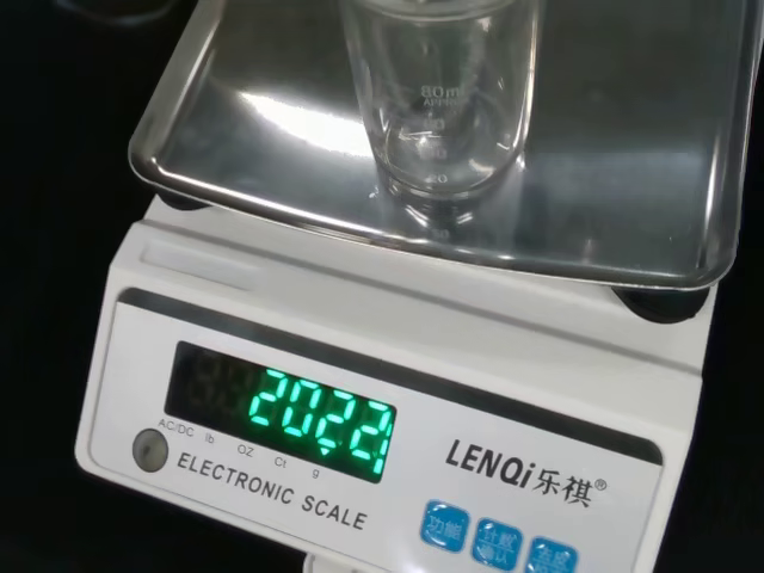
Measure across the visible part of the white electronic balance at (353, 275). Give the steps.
Real span ≈ 19.2 cm
Opposite edges: (122, 247), (710, 320)
Span in the image = √((710 − 122)² + (320 − 247)²) = 593 px
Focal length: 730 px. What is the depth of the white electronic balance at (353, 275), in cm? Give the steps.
Distance from the camera = focal length × real span ÷ span in the image = 730 × 19.2 ÷ 593 = 23.6 cm
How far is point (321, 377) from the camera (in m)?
0.231
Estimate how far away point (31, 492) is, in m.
0.279
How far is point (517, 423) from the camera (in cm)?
21.8
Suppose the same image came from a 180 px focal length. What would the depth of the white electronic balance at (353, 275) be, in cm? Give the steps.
Distance from the camera = focal length × real span ÷ span in the image = 180 × 19.2 ÷ 593 = 5.8 cm
